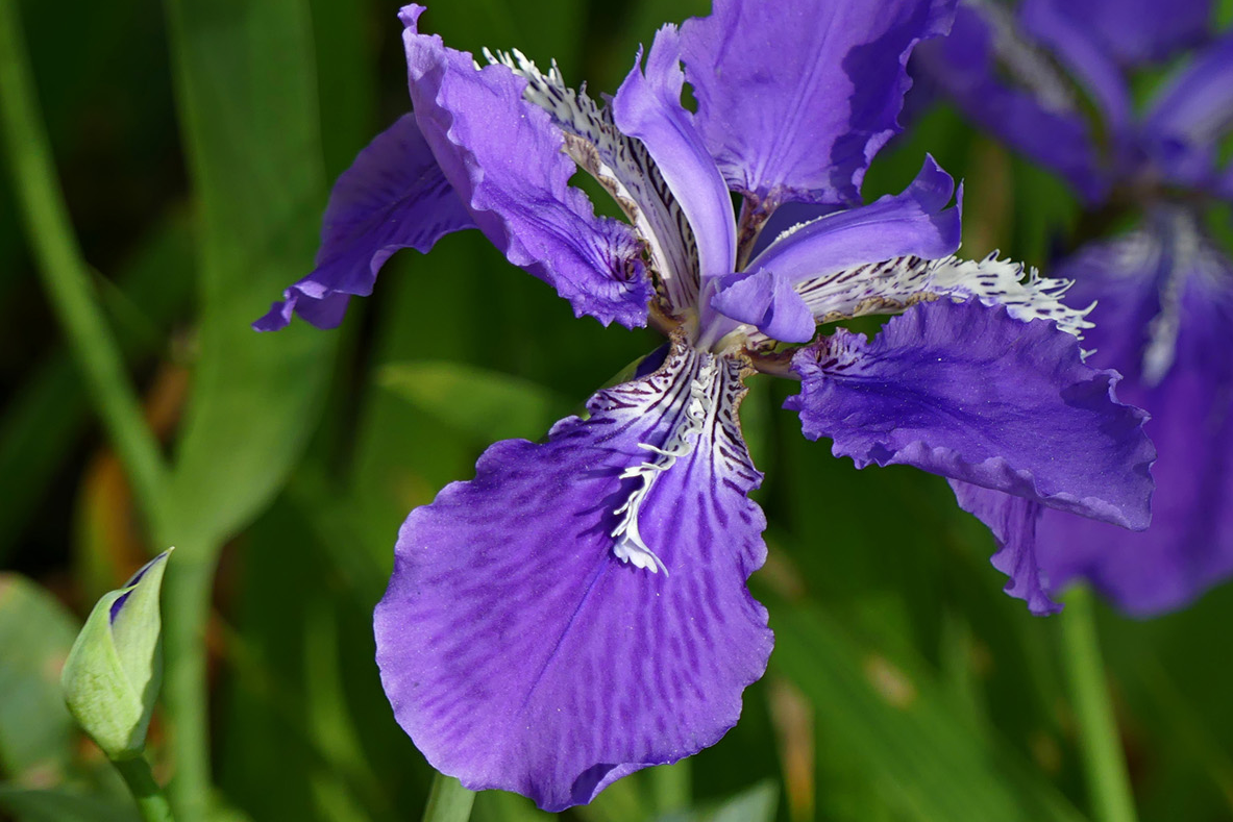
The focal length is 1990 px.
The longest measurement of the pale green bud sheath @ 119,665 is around 19 millimeters.
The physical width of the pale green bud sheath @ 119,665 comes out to 9 millimeters.
